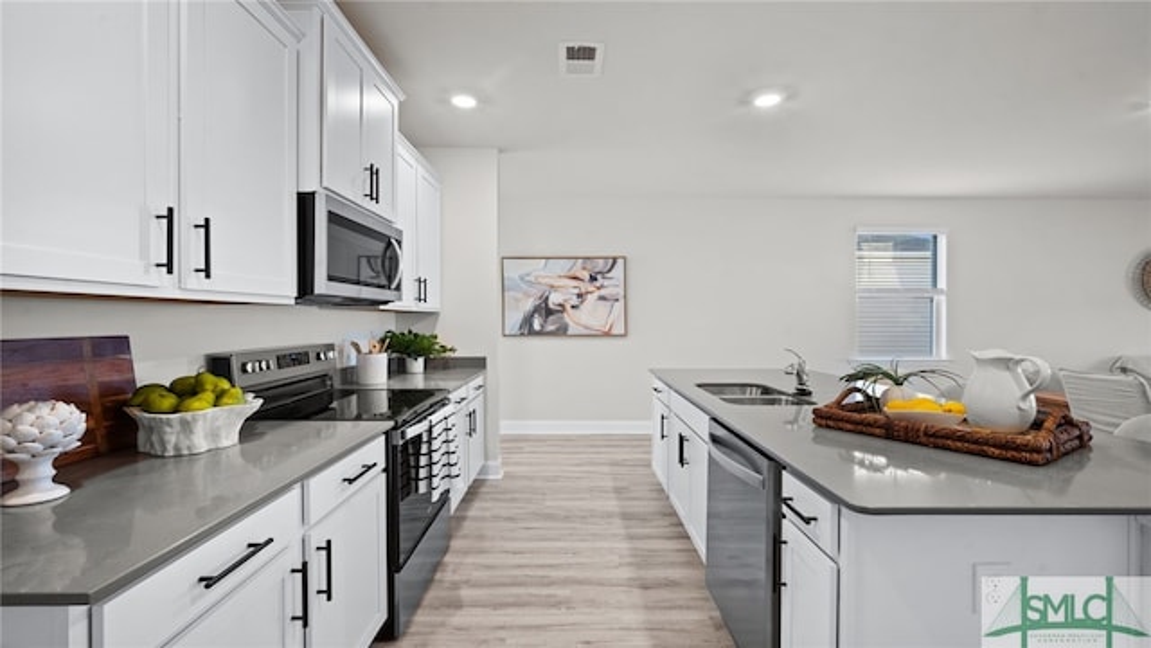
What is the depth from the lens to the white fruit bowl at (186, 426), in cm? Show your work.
Opposite edges: (130, 416), (263, 402)
Real size across the line of sight ≈ 34.2 cm
Size in the image = √((263 − 130)² + (416 − 402)²) = 134 px
Focal length ≈ 580 px
Distance = focal length × real size / size in the image = 580 × 34.2 / 134 = 148.0 cm
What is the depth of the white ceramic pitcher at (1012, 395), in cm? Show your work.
Opposite edges: (970, 356), (1051, 373)
Real size across the line of sight ≈ 21.4 cm
Size in the image = √((1051 − 970)² + (373 − 356)²) = 83 px
Distance = focal length × real size / size in the image = 580 × 21.4 / 83 = 149.5 cm
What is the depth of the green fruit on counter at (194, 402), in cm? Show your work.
Opposite edges: (178, 407), (215, 398)
Real size across the line of sight ≈ 10.0 cm
Size in the image = √((215 − 178)² + (407 − 398)²) = 38 px
Distance = focal length × real size / size in the image = 580 × 10.0 / 38 = 152.6 cm
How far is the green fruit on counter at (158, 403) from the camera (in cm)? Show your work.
Opposite edges: (141, 401), (179, 401)
Real size across the line of sight ≈ 9.7 cm
Size in the image = 179 − 141 = 38 px
Distance = focal length × real size / size in the image = 580 × 9.7 / 38 = 148.1 cm
